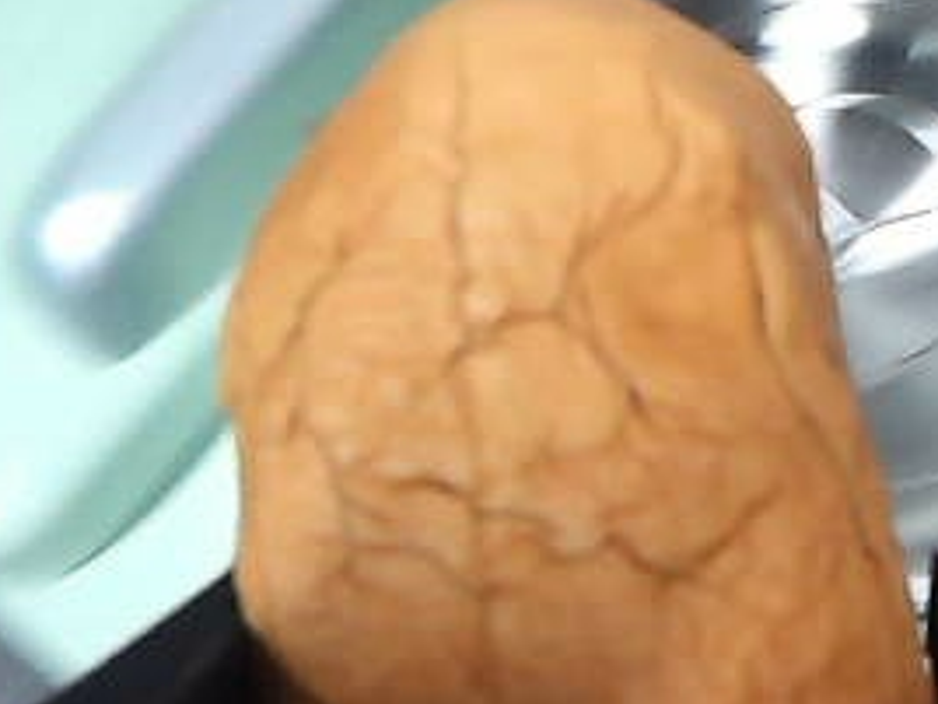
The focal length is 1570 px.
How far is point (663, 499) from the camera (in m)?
0.11
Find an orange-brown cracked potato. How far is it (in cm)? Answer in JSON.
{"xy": [579, 607], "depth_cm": 10.6}
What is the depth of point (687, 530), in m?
0.11
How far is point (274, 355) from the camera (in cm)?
11.5
